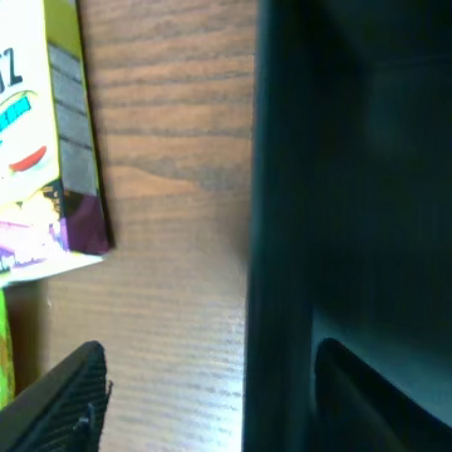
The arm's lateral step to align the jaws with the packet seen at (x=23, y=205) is 7.5 cm left.
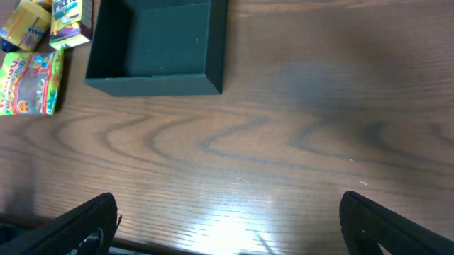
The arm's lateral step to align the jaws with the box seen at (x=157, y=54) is 12.6 cm left.
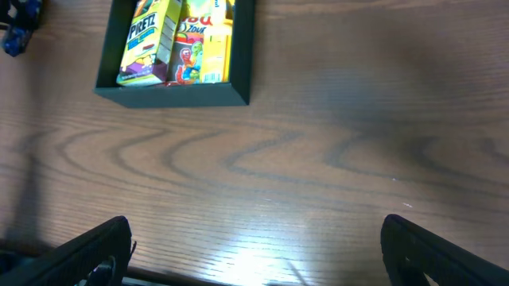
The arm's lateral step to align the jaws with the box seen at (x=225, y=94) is 3.7 cm left.
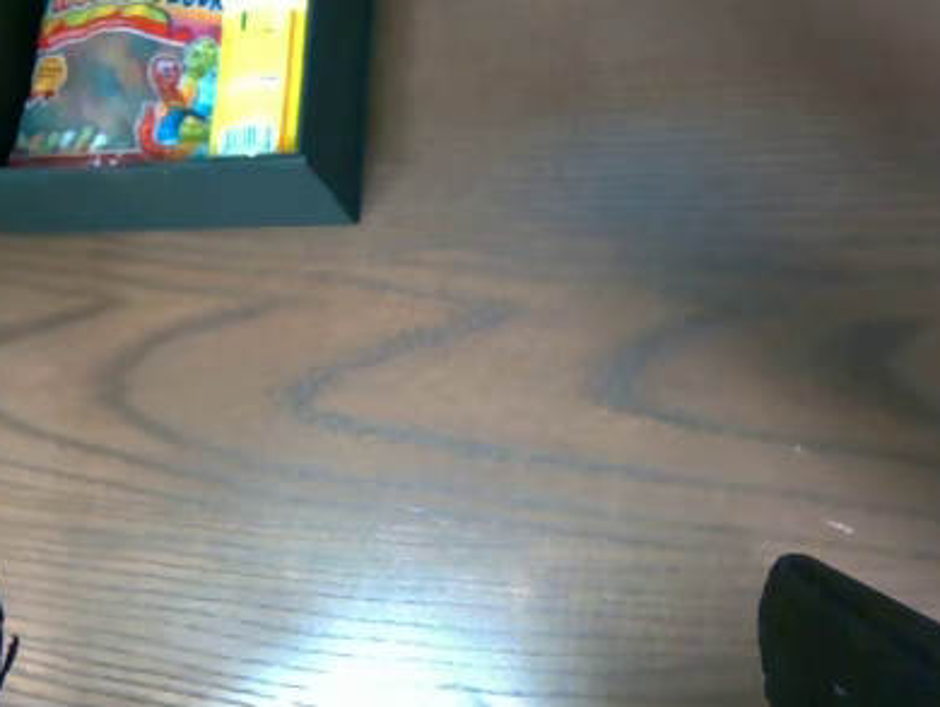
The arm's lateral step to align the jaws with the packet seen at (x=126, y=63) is 12.4 cm left.
